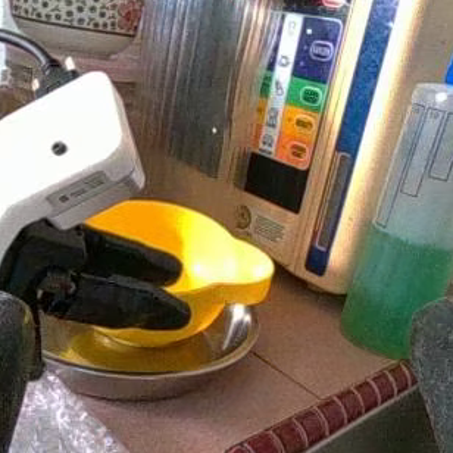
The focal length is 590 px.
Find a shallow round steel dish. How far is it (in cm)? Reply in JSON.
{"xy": [96, 352], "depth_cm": 33.7}
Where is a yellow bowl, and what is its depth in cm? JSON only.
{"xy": [227, 271], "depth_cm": 33.5}
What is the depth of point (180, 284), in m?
0.323
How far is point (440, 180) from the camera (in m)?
0.344
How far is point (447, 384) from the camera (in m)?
0.090
